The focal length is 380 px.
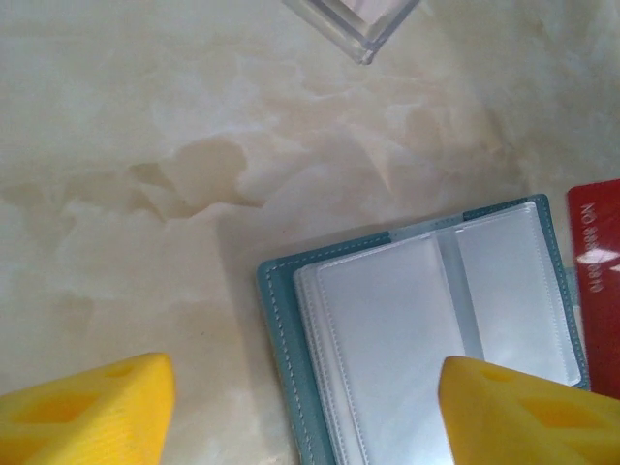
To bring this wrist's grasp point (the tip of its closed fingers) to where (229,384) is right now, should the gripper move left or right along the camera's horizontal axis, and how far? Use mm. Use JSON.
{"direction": "left", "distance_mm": 27}

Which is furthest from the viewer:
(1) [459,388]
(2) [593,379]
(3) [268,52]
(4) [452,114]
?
(4) [452,114]

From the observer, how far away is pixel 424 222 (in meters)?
0.171

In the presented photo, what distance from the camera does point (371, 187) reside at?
0.535 feet

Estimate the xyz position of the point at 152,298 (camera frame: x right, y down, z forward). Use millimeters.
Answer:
(-50, 21, 125)

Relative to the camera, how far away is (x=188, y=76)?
137mm

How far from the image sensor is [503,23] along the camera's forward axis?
0.210 meters

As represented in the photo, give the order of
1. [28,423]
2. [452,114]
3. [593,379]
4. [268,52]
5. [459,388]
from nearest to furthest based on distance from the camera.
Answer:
[28,423], [459,388], [593,379], [268,52], [452,114]

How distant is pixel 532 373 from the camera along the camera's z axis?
0.576ft

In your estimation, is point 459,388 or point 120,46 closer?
point 459,388

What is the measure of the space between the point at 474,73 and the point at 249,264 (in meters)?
0.155

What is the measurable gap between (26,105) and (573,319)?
0.822ft

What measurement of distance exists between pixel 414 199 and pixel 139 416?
13.7 centimetres

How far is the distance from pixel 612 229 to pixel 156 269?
139 mm

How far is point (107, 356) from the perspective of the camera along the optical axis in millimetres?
118

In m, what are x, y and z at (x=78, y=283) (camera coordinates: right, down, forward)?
(-0.069, 0.015, 0.117)

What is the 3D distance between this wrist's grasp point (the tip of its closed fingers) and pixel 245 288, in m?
0.051

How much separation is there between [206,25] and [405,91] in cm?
9.1

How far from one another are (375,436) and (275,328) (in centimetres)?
5.6

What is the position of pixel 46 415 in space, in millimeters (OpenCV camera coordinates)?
(-48, 33, 70)

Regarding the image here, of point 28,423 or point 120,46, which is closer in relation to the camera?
point 28,423

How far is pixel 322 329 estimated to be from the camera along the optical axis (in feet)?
0.449

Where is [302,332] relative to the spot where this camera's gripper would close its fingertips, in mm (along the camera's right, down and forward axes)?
(-1, 0, 43)

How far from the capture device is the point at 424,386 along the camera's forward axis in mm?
151

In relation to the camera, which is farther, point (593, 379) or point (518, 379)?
point (593, 379)

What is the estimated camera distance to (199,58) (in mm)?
140

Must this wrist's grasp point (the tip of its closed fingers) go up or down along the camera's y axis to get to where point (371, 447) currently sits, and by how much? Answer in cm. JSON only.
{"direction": "down", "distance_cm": 4.4}
